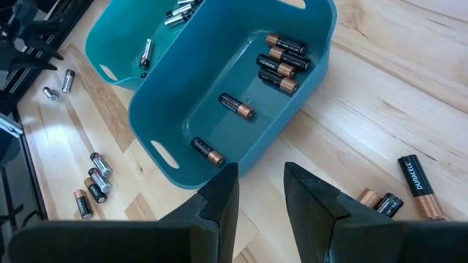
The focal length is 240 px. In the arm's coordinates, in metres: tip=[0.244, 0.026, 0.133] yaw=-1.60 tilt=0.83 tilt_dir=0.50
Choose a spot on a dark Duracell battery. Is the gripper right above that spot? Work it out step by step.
Dark Duracell battery: pixel (410, 164)
Spot straight below the gripper: (318, 196)
Offset right in the image ≈ 0.075 m
Offset up in the image ≈ 0.021 m
Image right, in the arm's axes = (cos(yaw), sin(yaw)) = (cos(-1.60), sin(-1.60)) = (-0.029, -1.000)
Image up, in the arm's axes = (-sin(yaw), cos(yaw)) = (1.000, -0.029)
Move = offset right × image right + offset up × image up = 0.075 × (-0.029, -1.000) + 0.021 × (1.000, -0.029) = (0.019, -0.076) m
New position = tip + move = (0.244, 0.026) + (0.019, -0.076) = (0.263, -0.050) m
Length of the move = √(0.019² + (-0.076)²) = 0.078 m
Lined up (within 0.02 m)? 0.078 ≥ 0.02, so no
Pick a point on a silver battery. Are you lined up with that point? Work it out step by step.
Silver battery: pixel (101, 182)
Spot straight below the gripper: (318, 196)
Offset right in the image ≈ -0.303 m
Offset up in the image ≈ 0.028 m
Image right, in the arm's axes = (cos(yaw), sin(yaw)) = (cos(-1.60), sin(-1.60)) = (-0.029, -1.000)
Image up, in the arm's axes = (-sin(yaw), cos(yaw)) = (1.000, -0.029)
Move = offset right × image right + offset up × image up = -0.303 × (-0.029, -1.000) + 0.028 × (1.000, -0.029) = (0.037, 0.302) m
New position = tip + move = (0.244, 0.026) + (0.037, 0.302) = (0.281, 0.328) m
Length of the move = √(0.037² + 0.302²) = 0.304 m
Lined up (within 0.02 m)? 0.304 ≥ 0.02, so no
